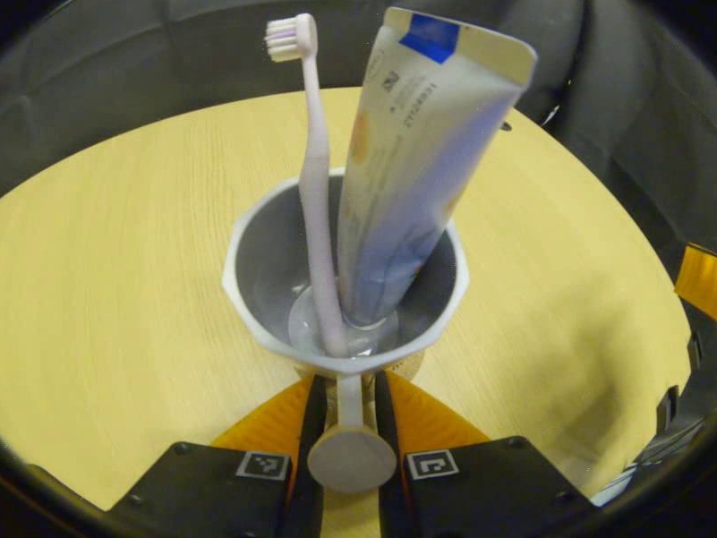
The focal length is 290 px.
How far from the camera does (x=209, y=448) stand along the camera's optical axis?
62mm

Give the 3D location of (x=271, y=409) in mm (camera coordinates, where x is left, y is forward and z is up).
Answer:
(34, 98, -64)

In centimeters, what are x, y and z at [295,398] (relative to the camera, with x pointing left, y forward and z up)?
(2.6, 10.9, -6.3)

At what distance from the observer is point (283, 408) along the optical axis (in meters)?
0.100

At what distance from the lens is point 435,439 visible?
77 millimetres

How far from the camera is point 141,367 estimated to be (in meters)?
0.154

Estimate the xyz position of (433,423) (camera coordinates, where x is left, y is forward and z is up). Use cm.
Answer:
(-2.8, 8.7, -6.3)

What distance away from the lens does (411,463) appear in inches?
2.45

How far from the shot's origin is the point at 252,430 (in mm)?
82

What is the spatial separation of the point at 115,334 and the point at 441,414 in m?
0.229

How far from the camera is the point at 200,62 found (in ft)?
0.867

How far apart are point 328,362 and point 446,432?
0.051m

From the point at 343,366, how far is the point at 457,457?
51 mm

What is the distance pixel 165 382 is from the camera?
0.154m

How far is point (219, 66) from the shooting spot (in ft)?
0.938
